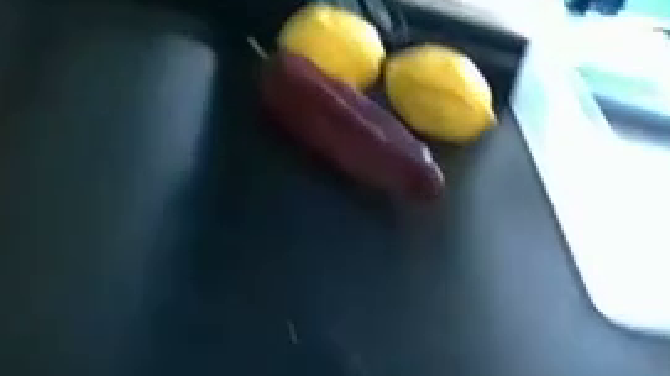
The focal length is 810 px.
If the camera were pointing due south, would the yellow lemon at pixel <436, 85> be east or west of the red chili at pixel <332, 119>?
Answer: west
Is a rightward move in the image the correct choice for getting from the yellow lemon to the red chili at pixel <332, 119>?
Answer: no
